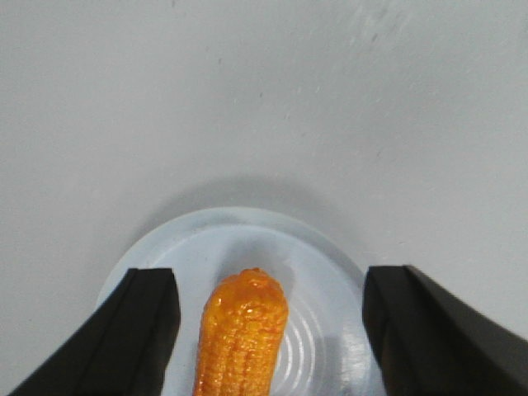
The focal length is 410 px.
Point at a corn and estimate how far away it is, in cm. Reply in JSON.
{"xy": [244, 317], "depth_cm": 20.9}
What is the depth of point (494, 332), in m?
0.078
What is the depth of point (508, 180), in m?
0.224
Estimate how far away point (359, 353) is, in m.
0.242
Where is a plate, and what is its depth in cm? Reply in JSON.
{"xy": [208, 245], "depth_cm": 25.2}
